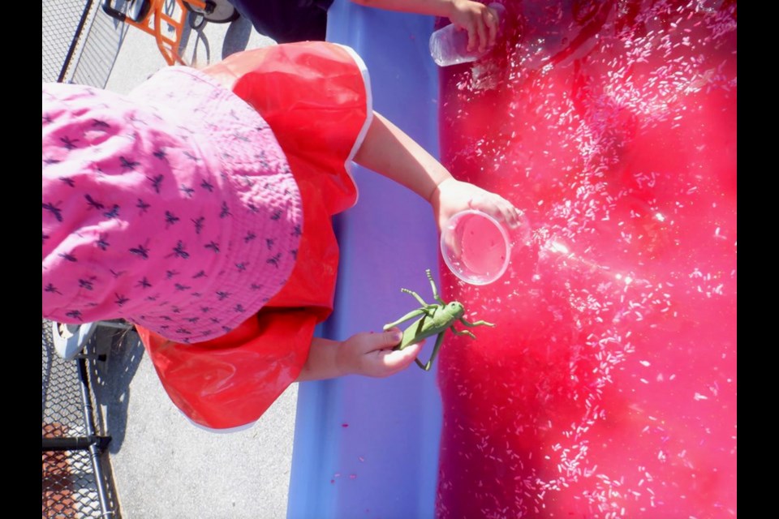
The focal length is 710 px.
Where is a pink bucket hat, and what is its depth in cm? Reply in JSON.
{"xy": [164, 208], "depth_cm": 55.1}
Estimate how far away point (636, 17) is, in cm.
77.4
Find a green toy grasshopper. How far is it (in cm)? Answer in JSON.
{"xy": [432, 322], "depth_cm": 72.5}
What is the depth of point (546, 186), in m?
0.822
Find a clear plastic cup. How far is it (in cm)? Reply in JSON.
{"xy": [475, 247], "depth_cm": 74.3}
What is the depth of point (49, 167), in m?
0.504
